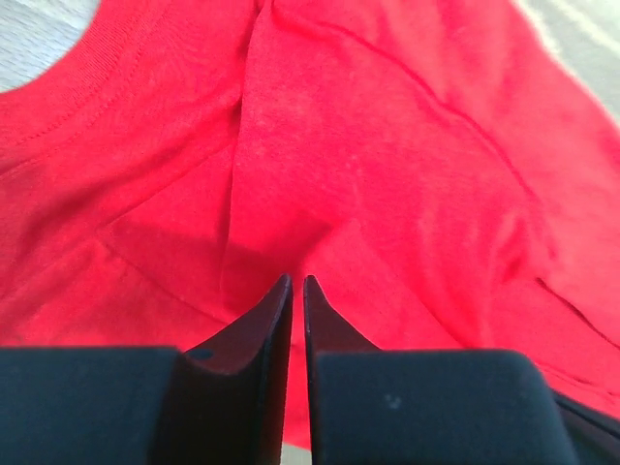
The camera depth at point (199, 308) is 171 millimeters.
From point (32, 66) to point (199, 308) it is 119 millimeters.
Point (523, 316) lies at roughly 248 millimeters from the camera.
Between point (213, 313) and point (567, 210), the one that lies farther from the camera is point (567, 210).
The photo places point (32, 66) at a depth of 149 millimeters.
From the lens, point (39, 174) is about 150 millimeters away.
